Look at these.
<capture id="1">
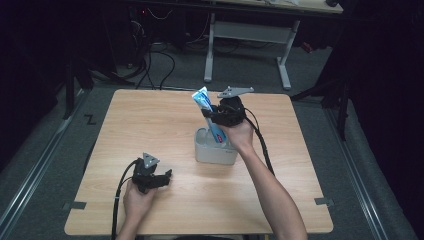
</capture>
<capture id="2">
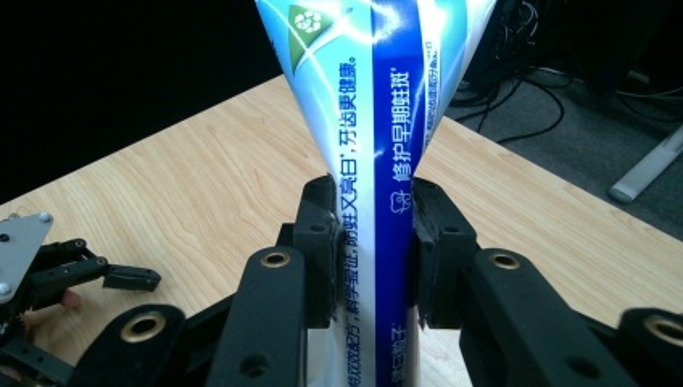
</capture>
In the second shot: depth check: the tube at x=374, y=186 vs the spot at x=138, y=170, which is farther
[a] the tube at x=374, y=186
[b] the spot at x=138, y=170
b
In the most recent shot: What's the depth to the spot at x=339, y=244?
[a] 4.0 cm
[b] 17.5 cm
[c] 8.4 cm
c
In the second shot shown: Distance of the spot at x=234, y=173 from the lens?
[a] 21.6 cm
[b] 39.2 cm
b
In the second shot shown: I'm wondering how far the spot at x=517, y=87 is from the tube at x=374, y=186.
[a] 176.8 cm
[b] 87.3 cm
a
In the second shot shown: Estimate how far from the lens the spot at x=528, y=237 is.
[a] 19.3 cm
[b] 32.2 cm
b
